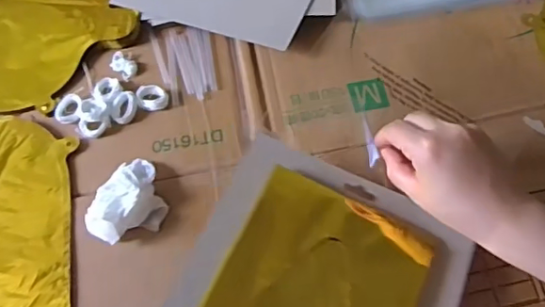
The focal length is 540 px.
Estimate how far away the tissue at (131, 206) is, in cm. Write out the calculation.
Edges: (86, 229), (166, 203)
Real size ≈ 7.0 cm
Size in pixels = √((166 - 86)² + (229 - 203)²) = 84 px
Depth = focal length × real size / size in pixels = 540 × 7.0 / 84 = 45.0 cm
